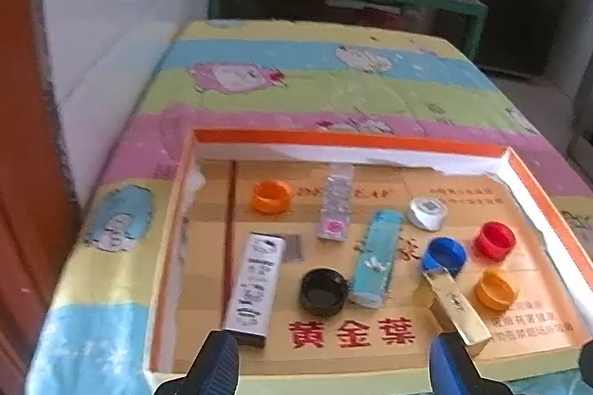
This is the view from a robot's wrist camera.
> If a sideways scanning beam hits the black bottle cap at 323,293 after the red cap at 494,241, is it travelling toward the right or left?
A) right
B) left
B) left
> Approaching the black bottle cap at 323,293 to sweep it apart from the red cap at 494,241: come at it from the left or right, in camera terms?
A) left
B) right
B) right
